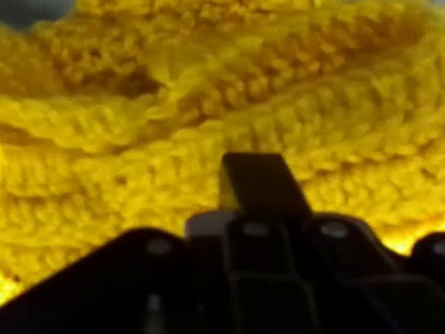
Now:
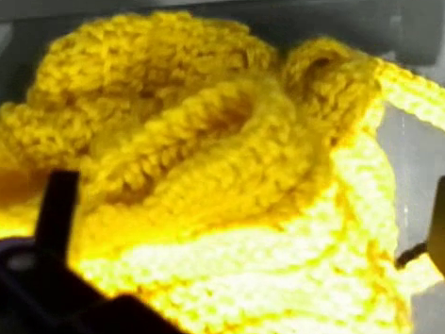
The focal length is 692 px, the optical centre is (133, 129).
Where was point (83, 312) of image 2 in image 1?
on the gripper
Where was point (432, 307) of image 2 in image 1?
out of view
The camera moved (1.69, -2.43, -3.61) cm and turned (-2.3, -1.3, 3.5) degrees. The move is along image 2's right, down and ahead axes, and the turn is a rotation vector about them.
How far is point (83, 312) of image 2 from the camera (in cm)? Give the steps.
Same point in image 1: it moves with the camera, so can't triangulate
Estimated depth: about 9.5 cm
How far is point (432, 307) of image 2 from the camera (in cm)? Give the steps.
Same point in image 1: out of view, so can't triangulate
Estimated depth: about 27.8 cm
